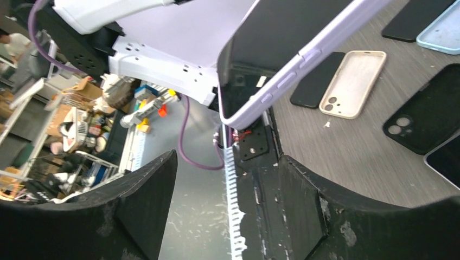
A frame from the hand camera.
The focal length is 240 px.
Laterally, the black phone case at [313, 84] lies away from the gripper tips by 18 cm to the right.
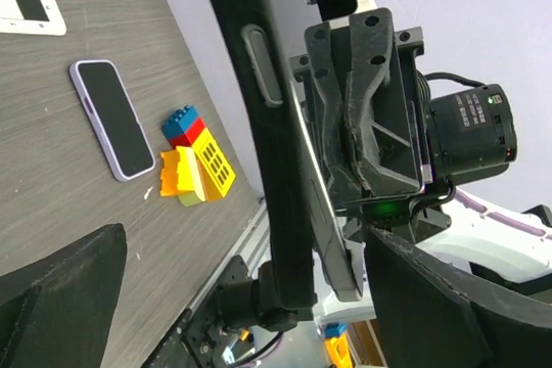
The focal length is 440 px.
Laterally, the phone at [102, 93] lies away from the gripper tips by 18 cm to the left.
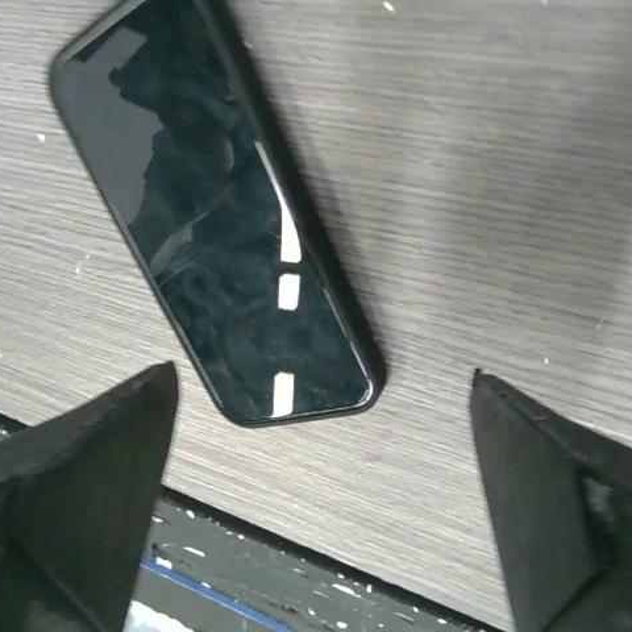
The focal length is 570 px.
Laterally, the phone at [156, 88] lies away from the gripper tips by 5 cm to the left.
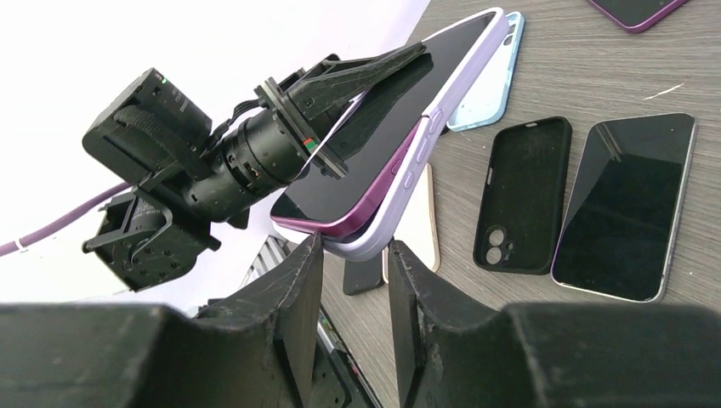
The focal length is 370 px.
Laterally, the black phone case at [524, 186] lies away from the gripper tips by 16 cm to the right.
